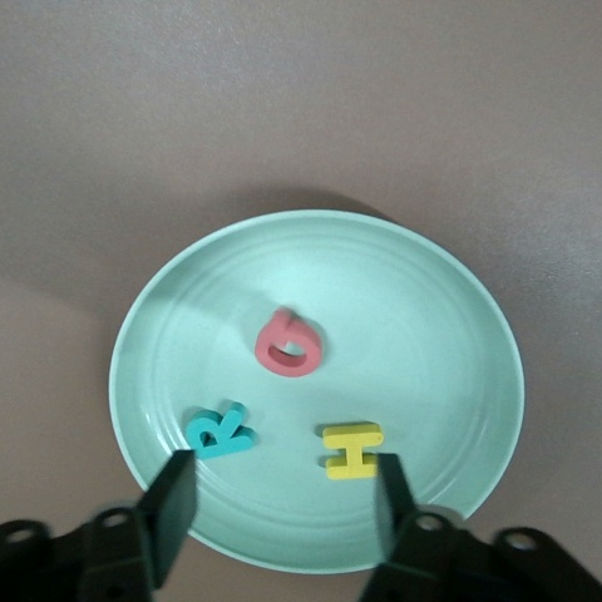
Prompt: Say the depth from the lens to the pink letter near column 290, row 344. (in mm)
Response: 247 mm

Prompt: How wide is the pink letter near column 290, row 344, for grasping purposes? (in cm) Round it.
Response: 3 cm

